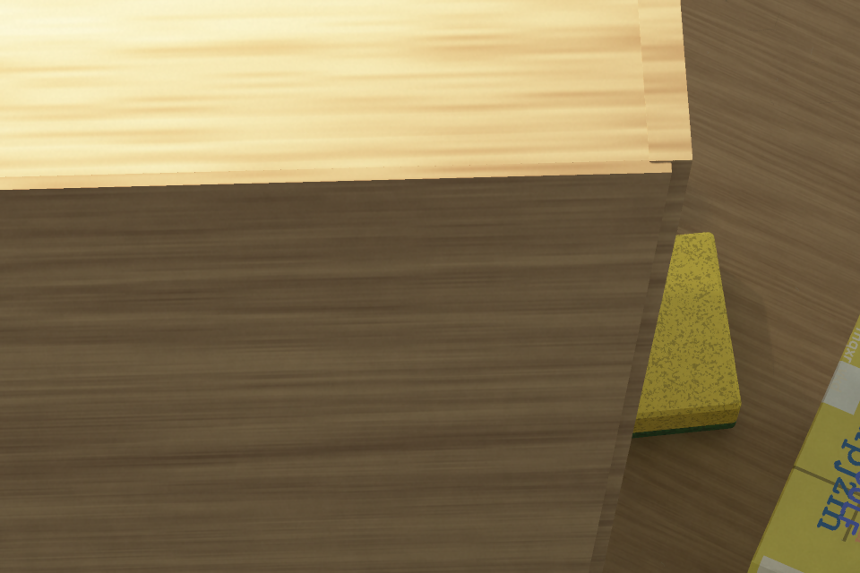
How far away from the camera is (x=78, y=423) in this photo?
113.8cm

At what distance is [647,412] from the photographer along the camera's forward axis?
153.1 centimetres

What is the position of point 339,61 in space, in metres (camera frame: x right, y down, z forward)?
(-0.026, -0.065, 0.987)

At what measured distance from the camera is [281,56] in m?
0.988

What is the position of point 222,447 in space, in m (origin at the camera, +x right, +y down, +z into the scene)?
(-0.071, 0.055, 1.164)

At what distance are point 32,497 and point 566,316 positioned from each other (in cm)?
23.5

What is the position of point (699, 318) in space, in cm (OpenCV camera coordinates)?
(12.3, 1.4, 155.0)

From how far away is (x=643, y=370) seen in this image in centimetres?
112.4

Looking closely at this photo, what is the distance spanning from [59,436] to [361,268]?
168 mm

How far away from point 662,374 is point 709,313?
0.037 m

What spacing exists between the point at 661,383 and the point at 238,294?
1.710 feet

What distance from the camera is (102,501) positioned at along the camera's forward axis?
1210 mm

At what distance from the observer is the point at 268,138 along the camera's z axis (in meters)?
0.977

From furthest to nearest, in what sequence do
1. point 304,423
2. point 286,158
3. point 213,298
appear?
point 304,423 > point 213,298 > point 286,158

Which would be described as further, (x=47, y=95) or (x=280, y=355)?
(x=280, y=355)

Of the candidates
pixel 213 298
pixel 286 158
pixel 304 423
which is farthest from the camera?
pixel 304 423

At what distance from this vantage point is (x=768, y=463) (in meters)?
1.552

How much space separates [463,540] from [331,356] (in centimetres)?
19.0

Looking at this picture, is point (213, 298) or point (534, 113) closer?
point (534, 113)

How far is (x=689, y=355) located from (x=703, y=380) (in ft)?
0.044

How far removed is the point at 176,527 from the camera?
4.062 ft

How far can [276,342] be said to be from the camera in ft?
3.545
